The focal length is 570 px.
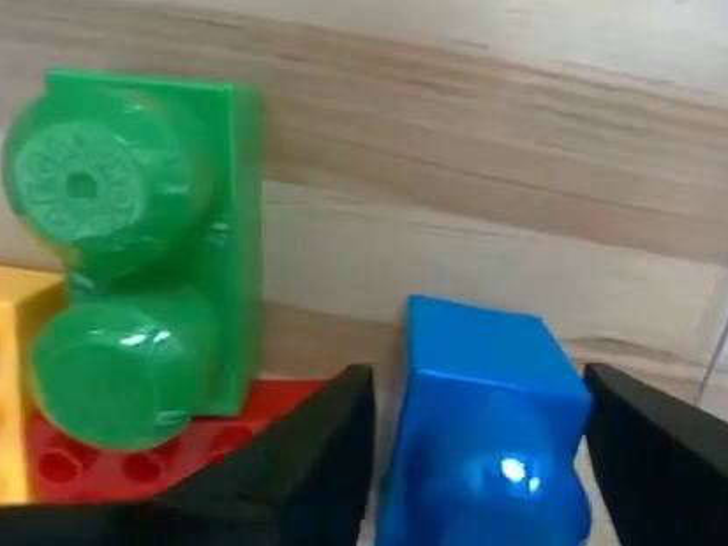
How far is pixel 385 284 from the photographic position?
12.7 centimetres

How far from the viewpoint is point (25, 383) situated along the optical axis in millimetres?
118

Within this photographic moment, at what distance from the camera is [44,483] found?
121 mm

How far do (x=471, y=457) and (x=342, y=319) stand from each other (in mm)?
56

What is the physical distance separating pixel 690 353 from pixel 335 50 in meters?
0.11

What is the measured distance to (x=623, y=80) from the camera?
112 mm

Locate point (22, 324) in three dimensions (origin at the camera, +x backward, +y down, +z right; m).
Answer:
(-0.115, 0.010, -0.064)

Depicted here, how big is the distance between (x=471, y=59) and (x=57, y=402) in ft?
0.32

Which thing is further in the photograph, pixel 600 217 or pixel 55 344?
pixel 600 217

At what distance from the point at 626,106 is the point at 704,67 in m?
0.02

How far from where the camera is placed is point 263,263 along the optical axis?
0.419ft

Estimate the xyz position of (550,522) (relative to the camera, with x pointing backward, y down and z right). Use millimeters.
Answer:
(-78, 36, 27)

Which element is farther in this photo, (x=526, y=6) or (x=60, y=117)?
(x=526, y=6)

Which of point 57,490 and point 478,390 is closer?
point 478,390

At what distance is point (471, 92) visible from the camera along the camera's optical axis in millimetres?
115

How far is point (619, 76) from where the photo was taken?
0.368 feet

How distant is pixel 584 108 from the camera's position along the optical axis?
0.11m

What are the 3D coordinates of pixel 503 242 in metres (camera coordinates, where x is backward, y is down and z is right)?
(-0.123, -0.007, 0.031)

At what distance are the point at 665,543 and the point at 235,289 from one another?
0.267 feet

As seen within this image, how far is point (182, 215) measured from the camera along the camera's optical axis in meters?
0.09

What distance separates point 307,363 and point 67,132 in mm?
69
